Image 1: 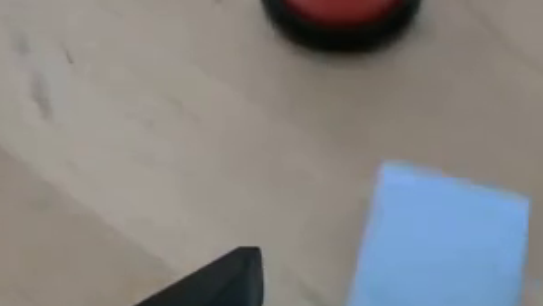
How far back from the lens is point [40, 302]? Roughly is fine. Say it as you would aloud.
fourteen centimetres
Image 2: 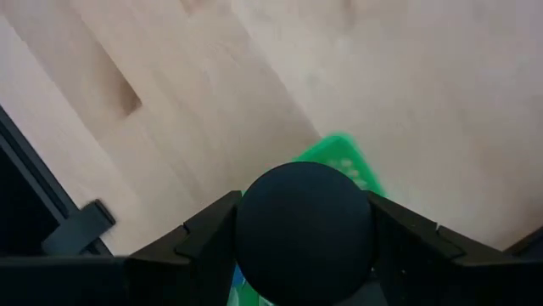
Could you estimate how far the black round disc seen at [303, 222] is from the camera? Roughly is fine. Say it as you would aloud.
eight centimetres
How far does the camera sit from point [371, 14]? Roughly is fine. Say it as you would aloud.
twenty-one centimetres
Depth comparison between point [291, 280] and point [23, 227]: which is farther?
point [23, 227]
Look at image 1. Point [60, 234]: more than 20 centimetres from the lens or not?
no
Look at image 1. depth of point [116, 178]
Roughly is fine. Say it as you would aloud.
fifteen centimetres
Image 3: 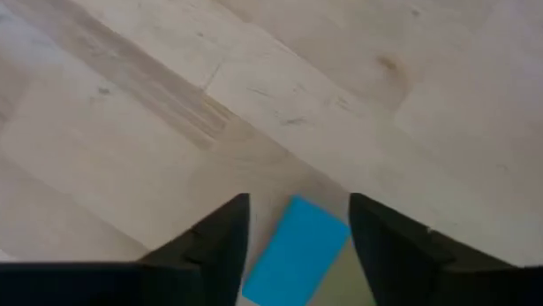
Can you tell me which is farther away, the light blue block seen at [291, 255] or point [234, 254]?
the light blue block seen at [291, 255]
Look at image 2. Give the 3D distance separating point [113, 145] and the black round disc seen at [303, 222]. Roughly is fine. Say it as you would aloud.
twenty centimetres
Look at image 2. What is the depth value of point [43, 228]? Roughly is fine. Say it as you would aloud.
twenty-three centimetres
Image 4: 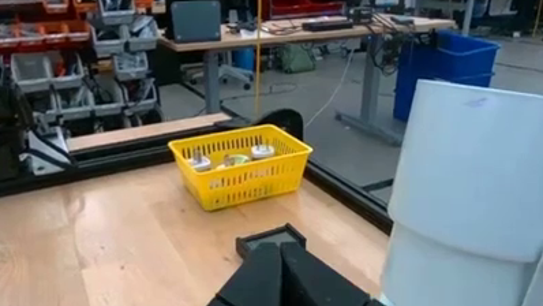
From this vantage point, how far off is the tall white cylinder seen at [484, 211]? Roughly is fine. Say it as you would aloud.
twenty-six centimetres
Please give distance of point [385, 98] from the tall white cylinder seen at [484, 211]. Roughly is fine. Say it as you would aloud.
three hundred forty-seven centimetres
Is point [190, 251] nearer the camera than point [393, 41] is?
yes
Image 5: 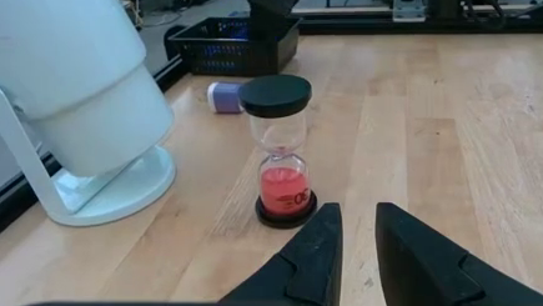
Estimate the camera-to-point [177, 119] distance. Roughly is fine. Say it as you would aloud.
forty-five centimetres
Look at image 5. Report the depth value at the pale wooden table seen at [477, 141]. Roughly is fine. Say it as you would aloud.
thirty-four centimetres
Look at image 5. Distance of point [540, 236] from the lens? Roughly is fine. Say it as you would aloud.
twenty-four centimetres
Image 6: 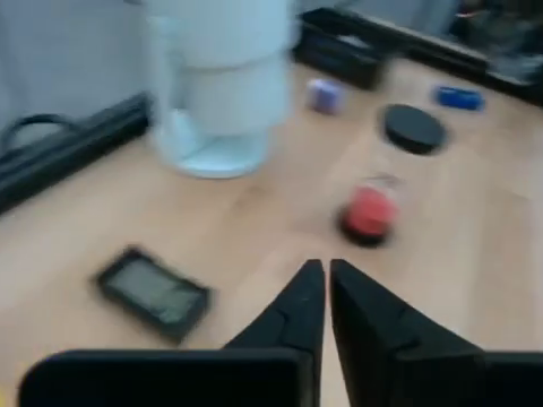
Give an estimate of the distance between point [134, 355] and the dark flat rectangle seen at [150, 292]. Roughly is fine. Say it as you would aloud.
eighteen centimetres
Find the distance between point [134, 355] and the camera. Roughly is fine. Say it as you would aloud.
four centimetres
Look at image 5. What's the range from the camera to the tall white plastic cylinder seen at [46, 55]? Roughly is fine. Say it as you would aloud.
twenty-five centimetres
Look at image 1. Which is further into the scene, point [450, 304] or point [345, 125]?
point [345, 125]
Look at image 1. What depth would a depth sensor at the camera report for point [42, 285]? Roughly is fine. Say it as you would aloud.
fourteen centimetres
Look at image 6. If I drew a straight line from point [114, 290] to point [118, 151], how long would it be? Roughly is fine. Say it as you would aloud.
fifteen centimetres
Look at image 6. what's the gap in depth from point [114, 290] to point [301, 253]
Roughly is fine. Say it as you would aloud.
six centimetres
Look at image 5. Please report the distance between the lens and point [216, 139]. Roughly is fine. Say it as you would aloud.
forty centimetres
